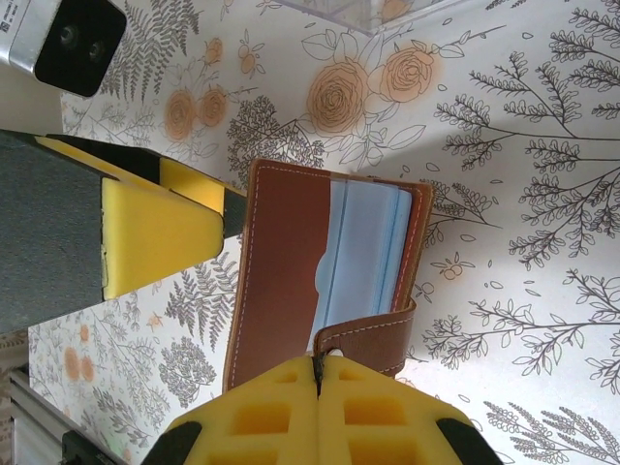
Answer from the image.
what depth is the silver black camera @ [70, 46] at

15.1 cm

